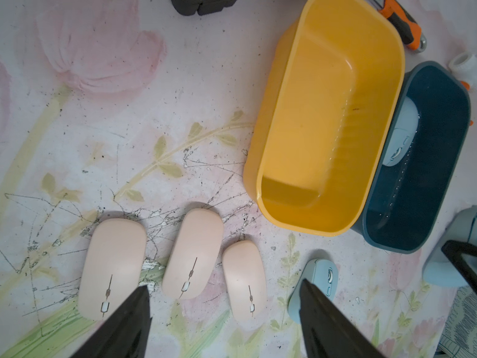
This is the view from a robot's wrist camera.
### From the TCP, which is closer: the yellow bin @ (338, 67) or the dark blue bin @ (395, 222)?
yellow bin

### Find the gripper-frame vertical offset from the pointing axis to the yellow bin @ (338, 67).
9.0 cm up

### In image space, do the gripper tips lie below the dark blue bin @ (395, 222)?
yes

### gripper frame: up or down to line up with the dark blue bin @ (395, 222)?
down

